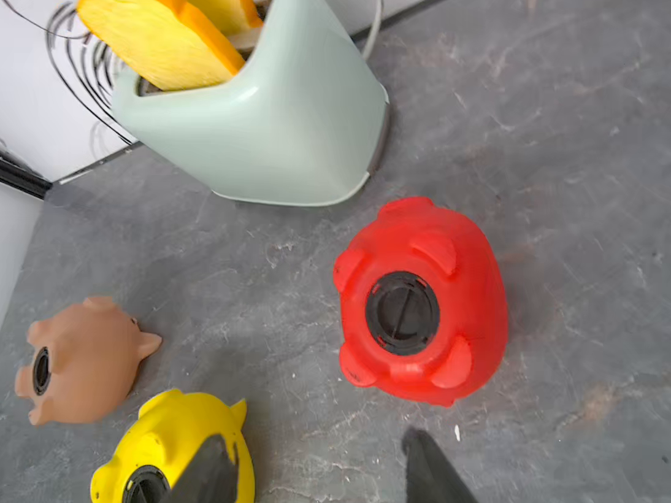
how far to the red piggy bank seen at [471, 259] from the fingertips
Measure in centimetres. Answer in JSON.
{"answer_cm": 16.7}
